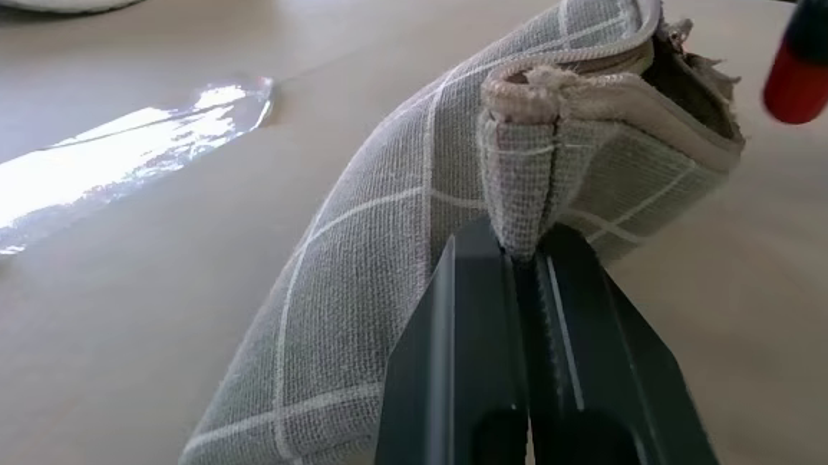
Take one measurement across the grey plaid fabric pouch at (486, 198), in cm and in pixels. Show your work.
Actual size ≈ 12.2 cm
Endpoints: (206, 410), (682, 52)
Size in pixels = √((682 − 206)² + (410 − 52)²) = 596 px
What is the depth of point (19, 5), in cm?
32.8
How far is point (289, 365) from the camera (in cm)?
10.4
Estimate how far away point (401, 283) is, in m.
0.104
